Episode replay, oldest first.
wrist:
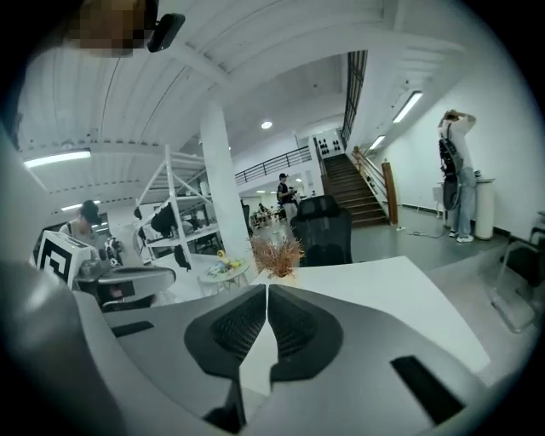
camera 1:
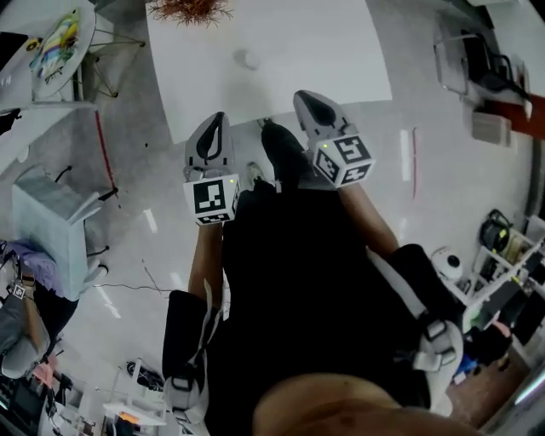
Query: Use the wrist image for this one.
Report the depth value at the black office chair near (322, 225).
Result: 100 cm
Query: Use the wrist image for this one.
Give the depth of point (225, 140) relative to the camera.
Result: 138 cm
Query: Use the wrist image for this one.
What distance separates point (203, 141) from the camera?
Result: 130 cm
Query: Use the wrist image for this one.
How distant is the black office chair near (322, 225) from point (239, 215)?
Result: 92 cm
